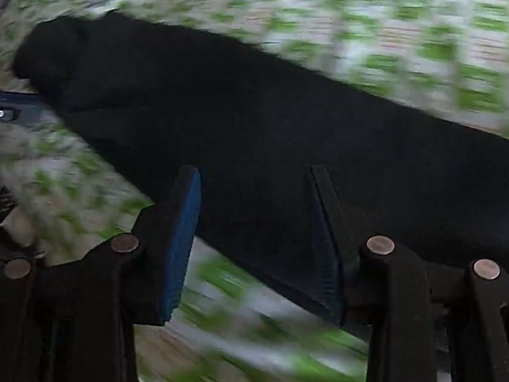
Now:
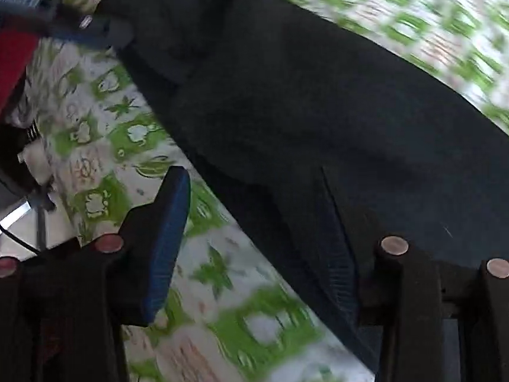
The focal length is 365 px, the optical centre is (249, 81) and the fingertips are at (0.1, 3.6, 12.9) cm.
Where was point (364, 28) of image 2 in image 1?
[199, 21]
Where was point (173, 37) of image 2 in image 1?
[64, 75]
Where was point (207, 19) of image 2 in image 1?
[84, 51]
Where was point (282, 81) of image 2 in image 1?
[148, 87]
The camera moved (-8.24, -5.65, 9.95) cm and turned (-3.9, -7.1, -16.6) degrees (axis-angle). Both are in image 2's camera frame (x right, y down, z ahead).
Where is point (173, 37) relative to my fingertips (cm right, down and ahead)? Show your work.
In image 1: (64, 75)
Lens distortion: too large to triangulate
Depth by eye ≈ 28.6 cm
Right of the camera = (x - centre x) * depth / focal length = (173 - 249) * 28.6 / 365 = -6.0 cm
Down from the camera = (y - centre y) * depth / focal length = (37 - 81) * 28.6 / 365 = -3.4 cm
From the fingertips = (right, down, depth) - fingertips = (-6.0, -3.4, 28.6) - (0.1, 3.6, 12.9) = (-6.1, -7.0, 15.7) cm
Would closing now pinch that exact spot? no
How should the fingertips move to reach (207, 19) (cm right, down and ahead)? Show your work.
In image 1: (84, 51)
Lens distortion: too large to triangulate
Depth by eye ≈ 29.5 cm
Right of the camera = (x - centre x) * depth / focal length = (207 - 249) * 29.5 / 365 = -3.4 cm
Down from the camera = (y - centre y) * depth / focal length = (19 - 81) * 29.5 / 365 = -5.0 cm
From the fingertips = (right, down, depth) - fingertips = (-3.4, -5.0, 29.5) - (0.1, 3.6, 12.9) = (-3.5, -8.6, 16.6) cm
Would closing now pinch that exact spot? no
